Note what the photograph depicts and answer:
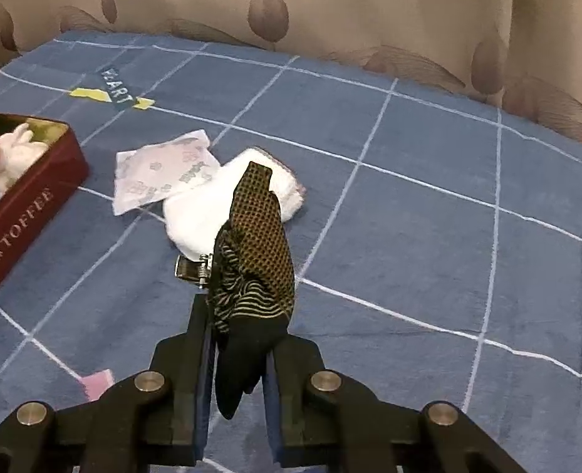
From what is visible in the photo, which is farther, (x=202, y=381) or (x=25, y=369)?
(x=25, y=369)

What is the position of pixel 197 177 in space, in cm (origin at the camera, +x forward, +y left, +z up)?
(27.0, 6.7, 4.2)

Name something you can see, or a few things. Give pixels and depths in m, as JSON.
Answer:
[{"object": "tin", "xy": [0, 246], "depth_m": 0.224}, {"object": "blue grid-pattern blanket", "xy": [458, 252], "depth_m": 0.260}, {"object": "printed white packet", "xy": [163, 171], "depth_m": 0.280}, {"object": "white rolled cloth", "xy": [201, 215], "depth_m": 0.244}, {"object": "dark patterned sock", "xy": [254, 271], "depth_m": 0.107}]

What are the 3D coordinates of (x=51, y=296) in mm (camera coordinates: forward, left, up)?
(224, 160, -43)

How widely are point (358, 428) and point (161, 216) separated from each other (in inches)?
9.42

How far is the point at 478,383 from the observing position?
0.651ft

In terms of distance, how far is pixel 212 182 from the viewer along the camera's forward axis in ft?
0.850

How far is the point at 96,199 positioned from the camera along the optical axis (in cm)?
28.5

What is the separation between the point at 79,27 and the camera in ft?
1.778

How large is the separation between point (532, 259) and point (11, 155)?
43.4 cm

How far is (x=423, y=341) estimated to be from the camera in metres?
0.218

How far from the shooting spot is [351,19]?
0.385 metres

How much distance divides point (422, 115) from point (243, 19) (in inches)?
9.94

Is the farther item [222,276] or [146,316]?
[146,316]

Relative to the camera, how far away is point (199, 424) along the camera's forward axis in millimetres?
68

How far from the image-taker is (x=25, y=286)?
228 millimetres

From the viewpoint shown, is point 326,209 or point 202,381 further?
point 326,209

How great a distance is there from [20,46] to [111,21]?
0.813ft
